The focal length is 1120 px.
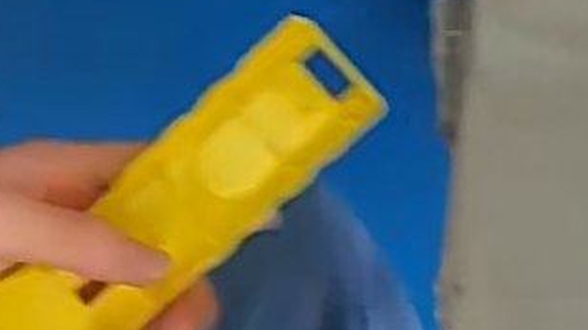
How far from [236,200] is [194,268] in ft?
0.087

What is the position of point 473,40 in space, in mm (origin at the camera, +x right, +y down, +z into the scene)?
(66, -46, 421)

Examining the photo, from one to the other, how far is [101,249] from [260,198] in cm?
6.1

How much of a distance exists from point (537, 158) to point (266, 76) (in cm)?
10.6

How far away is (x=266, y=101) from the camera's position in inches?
14.35

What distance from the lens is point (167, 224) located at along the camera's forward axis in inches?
14.69

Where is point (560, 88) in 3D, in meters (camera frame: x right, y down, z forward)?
(0.096, -0.028, 0.412)

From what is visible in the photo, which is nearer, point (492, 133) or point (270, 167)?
point (270, 167)

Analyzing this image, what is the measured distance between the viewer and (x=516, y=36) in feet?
1.371

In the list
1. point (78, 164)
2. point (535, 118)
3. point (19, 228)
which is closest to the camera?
point (19, 228)

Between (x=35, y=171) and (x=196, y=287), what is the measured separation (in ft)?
0.217

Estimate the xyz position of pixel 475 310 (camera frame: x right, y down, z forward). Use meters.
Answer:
(0.061, 0.049, 0.380)

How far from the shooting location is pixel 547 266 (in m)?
0.386

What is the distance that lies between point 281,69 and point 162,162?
0.050 m

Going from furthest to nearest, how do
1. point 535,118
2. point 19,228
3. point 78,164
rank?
point 535,118 → point 78,164 → point 19,228

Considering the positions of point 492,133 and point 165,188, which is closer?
point 165,188

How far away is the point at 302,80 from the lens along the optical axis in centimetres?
37.1

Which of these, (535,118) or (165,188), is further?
(535,118)

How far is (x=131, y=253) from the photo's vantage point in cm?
34.1

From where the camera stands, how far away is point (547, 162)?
40.4 centimetres

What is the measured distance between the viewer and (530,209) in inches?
15.61

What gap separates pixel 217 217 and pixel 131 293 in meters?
0.038

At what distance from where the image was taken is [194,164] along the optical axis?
367 mm
